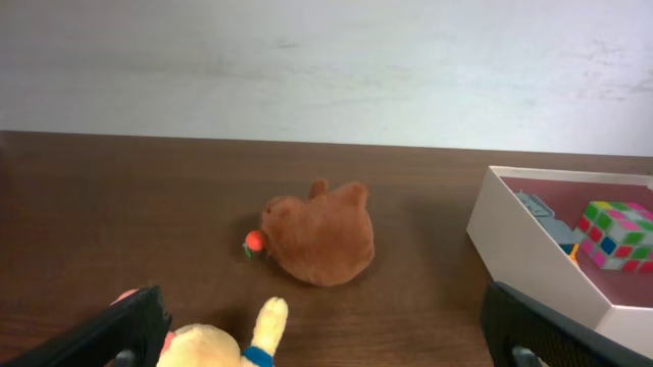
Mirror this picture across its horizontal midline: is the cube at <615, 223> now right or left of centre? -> Right.
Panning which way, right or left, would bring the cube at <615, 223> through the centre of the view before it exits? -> Right.
